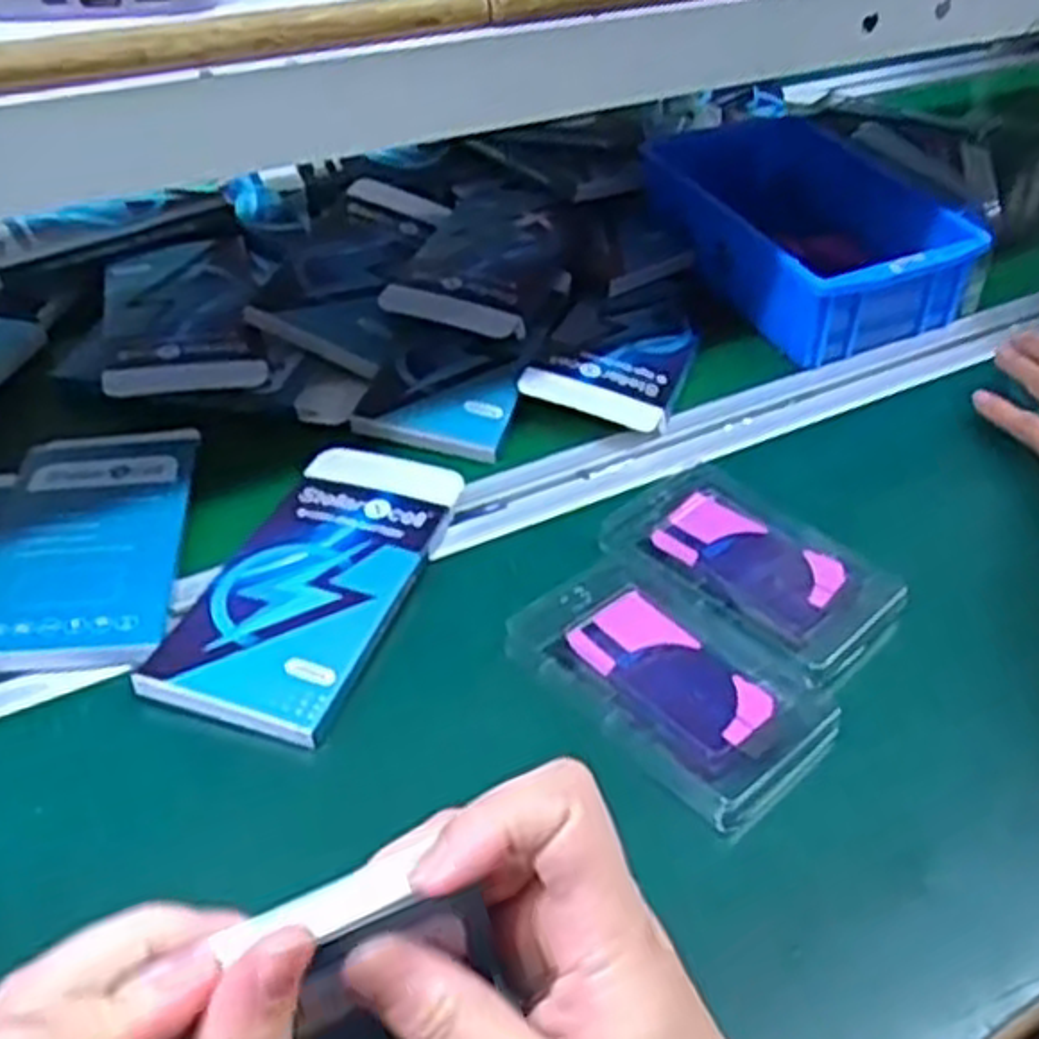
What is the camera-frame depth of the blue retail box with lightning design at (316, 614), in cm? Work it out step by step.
Edge pixels: (385, 454), (218, 722)
Physical size across the view ≈ 14.0 cm
Size in pixels = √((385 − 218)² + (722 − 454)²) = 316 px
Focal length ≈ 1140 px
Distance from the camera = focal length × physical size / size in pixels = 1140 × 14.0 / 316 = 50.5 cm
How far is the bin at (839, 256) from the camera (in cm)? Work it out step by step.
Edge pixels: (652, 140), (949, 322)
Physical size across the view ≈ 22.0 cm
Size in pixels = √((949 − 652)² + (322 − 140)²) = 348 px
Distance from the camera = focal length × physical size / size in pixels = 1140 × 22.0 / 348 = 72.1 cm
